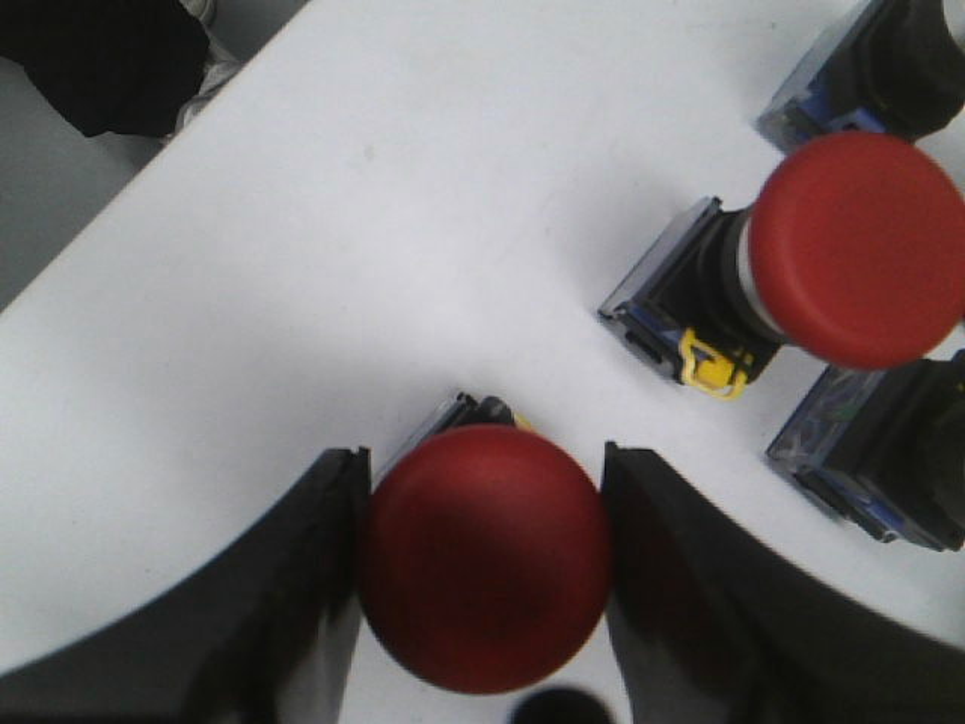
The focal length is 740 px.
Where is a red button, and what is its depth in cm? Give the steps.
Position in the image: (855, 237)
Opposite edges: (856, 131), (856, 367)
Size in pixels = 367 - 131 = 236 px
True size ≈ 3.7 cm
Distance = focal length × true size / size in pixels = 740 × 3.7 / 236 = 11.6 cm
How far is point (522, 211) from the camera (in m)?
0.186
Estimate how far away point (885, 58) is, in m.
0.158
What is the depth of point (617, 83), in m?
0.191
